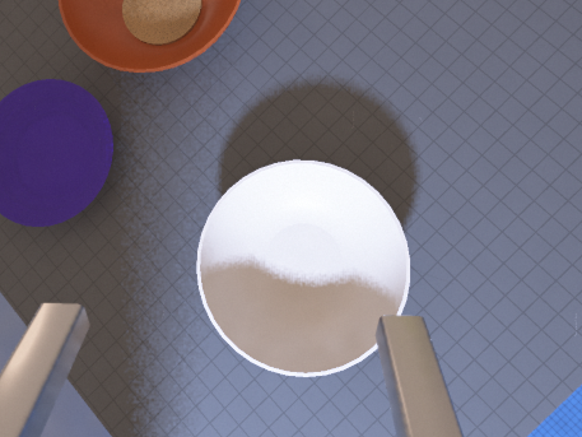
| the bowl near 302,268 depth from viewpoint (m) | 0.405 |
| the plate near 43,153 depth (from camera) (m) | 0.434 |
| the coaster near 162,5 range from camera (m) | 0.423 |
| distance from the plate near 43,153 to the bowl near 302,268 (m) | 0.294 |
